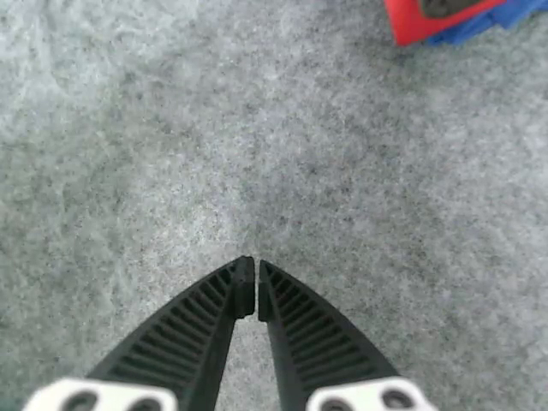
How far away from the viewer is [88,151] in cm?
15.0

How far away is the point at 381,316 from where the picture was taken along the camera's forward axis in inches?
4.80

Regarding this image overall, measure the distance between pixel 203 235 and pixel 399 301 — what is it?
68 millimetres

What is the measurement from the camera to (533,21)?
0.112 metres

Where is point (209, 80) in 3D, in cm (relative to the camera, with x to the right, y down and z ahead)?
(-2.1, -4.3, 13.8)

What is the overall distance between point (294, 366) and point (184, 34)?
0.117 meters

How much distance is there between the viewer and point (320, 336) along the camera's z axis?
0.092 metres

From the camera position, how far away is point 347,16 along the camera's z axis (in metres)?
0.127

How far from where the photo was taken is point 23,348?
15.4cm

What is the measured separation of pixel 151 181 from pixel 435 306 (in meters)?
0.104

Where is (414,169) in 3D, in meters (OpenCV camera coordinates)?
(0.045, -0.010, 0.120)

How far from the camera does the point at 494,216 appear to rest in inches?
4.50

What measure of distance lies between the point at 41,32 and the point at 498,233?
181 mm

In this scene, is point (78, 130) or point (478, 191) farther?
point (78, 130)

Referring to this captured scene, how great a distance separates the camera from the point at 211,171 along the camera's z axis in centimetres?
13.7

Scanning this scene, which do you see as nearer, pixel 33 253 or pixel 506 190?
pixel 506 190

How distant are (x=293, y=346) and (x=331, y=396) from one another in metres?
0.020

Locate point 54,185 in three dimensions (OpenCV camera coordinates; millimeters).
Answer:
(-84, -6, 153)

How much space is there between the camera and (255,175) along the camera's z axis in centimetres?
13.3

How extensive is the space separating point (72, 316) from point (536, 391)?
0.516 ft

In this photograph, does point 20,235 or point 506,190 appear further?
point 20,235
